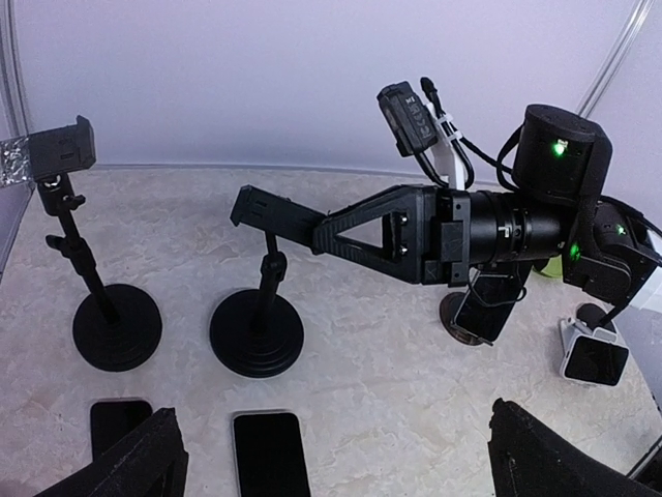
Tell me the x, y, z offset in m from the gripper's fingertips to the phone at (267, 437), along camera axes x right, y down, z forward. (-0.068, 0.143, 0.245)
